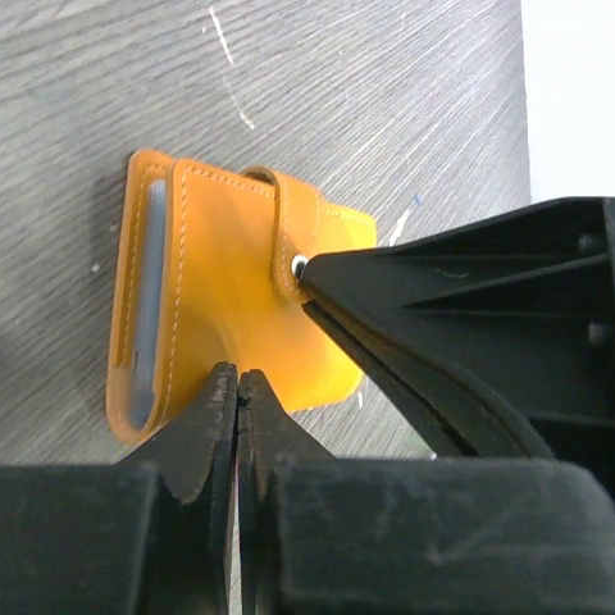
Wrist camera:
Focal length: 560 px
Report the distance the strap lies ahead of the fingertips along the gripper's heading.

about 0.053 meters

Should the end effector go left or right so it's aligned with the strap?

right

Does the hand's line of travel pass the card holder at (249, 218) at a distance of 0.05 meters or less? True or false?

true

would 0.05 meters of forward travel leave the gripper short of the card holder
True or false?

false

